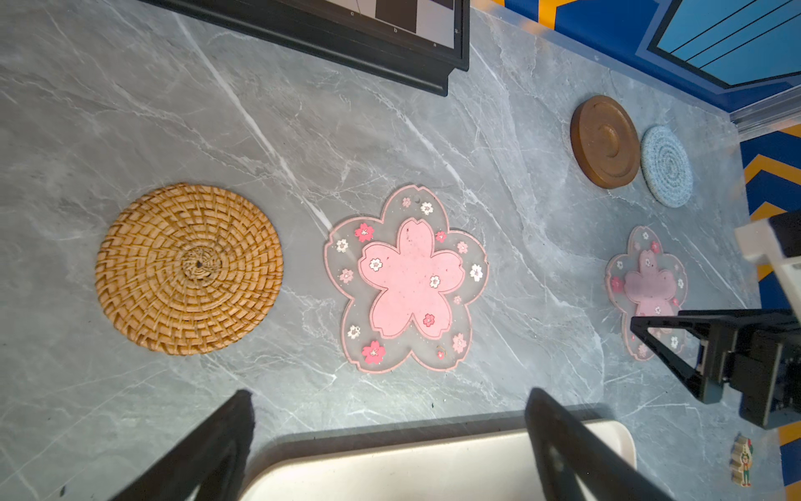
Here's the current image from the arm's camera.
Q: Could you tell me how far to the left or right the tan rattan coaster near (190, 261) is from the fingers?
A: That's 13.4 cm to the left.
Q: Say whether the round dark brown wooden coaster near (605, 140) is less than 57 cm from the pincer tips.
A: Yes
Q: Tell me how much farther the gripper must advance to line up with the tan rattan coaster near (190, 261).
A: 10.6 cm more.
